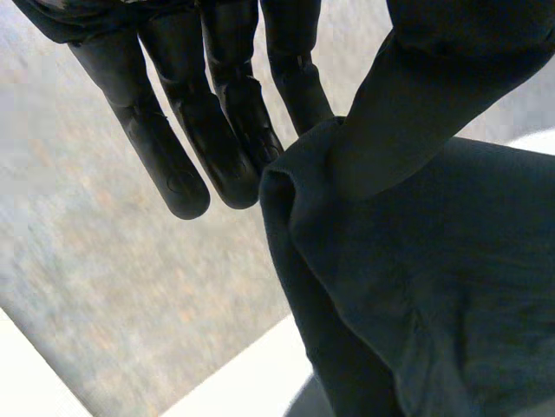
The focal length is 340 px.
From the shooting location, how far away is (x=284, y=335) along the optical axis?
2.339 ft

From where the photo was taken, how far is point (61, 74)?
666mm

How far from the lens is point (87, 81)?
26.66 inches

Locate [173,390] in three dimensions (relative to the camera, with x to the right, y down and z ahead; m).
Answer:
(-0.224, 0.383, 0.723)

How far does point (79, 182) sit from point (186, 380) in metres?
0.47

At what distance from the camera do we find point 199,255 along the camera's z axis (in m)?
0.73

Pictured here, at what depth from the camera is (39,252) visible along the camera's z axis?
2.169 ft

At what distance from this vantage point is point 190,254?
0.73 metres

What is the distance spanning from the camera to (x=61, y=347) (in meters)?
0.67

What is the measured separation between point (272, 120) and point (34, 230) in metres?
0.54

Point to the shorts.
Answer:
(416, 287)

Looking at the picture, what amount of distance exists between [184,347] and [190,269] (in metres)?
0.17

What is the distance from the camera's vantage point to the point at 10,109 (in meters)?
0.65

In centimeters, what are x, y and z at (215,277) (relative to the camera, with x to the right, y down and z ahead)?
(-13.7, 14.4, 74.1)

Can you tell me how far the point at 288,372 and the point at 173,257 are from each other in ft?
1.08
